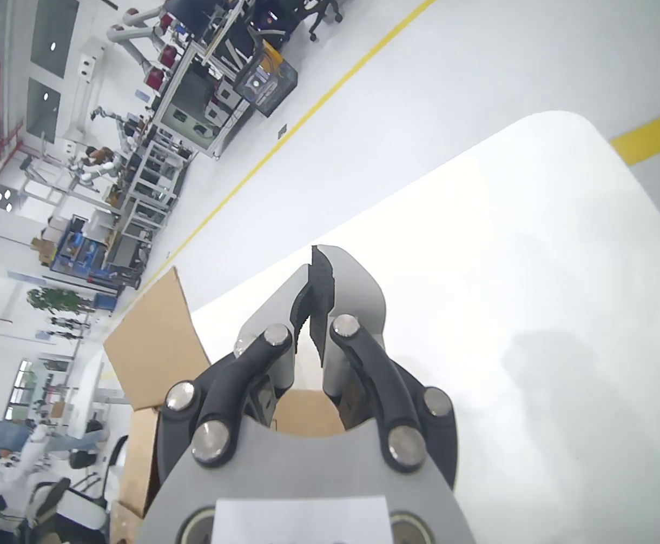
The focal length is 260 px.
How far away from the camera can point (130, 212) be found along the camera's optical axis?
14.713 ft

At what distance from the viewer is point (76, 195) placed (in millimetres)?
4283

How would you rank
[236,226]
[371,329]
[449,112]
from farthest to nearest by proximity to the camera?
[236,226], [449,112], [371,329]

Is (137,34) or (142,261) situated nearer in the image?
(137,34)

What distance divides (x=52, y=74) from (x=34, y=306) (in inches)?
176.87

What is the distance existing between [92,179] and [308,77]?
428.2 cm

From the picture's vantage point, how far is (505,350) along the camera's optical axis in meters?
0.223

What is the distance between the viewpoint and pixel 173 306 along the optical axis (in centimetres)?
21.5

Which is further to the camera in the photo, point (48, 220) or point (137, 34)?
point (48, 220)

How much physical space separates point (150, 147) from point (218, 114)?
2.487 meters

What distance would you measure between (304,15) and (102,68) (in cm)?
430.3

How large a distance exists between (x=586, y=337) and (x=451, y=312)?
0.338 ft

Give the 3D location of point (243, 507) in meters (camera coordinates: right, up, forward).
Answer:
(-0.017, -0.047, 0.049)

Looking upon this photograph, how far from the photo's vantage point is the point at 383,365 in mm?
75

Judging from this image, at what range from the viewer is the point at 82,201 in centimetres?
461.8

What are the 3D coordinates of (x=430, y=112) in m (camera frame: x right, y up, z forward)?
(0.466, 0.745, 1.184)

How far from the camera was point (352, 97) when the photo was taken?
1.658 metres

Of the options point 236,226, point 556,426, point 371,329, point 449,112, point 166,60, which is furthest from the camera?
point 166,60

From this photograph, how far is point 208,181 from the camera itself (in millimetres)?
3409

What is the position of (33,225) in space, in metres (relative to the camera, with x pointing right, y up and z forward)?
(-5.826, 0.900, 4.384)

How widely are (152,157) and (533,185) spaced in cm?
597.6

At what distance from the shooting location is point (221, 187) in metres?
2.944

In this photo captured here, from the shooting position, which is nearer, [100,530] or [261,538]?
[261,538]
